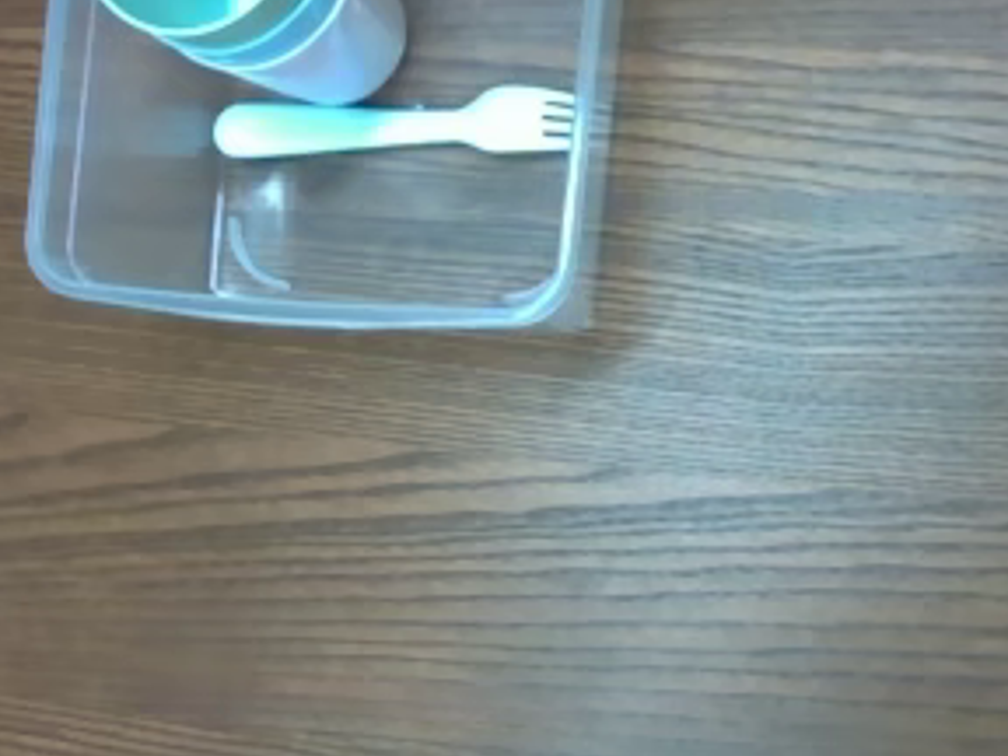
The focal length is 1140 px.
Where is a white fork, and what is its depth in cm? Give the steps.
Pixel: (523, 117)
Edges: (214, 123), (575, 118)
Apparent span = sqrt((575 - 214)^2 + (123 - 118)^2) = 361 px
Actual span ≈ 14.6 cm
Depth = focal length * actual span / apparent span = 1140 * 14.6 / 361 = 46.1 cm
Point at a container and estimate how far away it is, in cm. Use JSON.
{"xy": [397, 239], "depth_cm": 45.0}
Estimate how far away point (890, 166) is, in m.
0.416
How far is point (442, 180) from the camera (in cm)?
44.8
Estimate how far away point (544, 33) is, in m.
0.442
